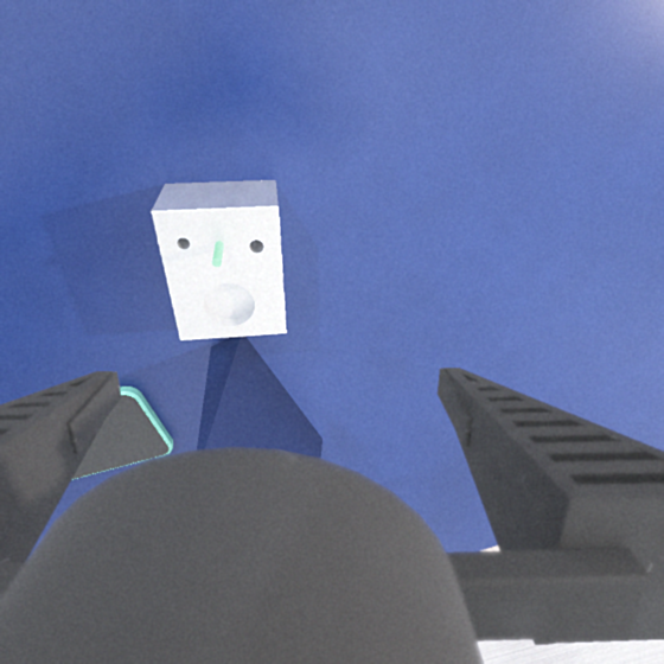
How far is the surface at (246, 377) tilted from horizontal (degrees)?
78°
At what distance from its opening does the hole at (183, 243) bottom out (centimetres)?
1 centimetre
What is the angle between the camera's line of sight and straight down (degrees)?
36°
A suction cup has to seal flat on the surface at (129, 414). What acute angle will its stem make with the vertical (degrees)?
0°
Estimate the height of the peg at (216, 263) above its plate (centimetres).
2 centimetres
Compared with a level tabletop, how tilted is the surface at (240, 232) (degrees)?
0°
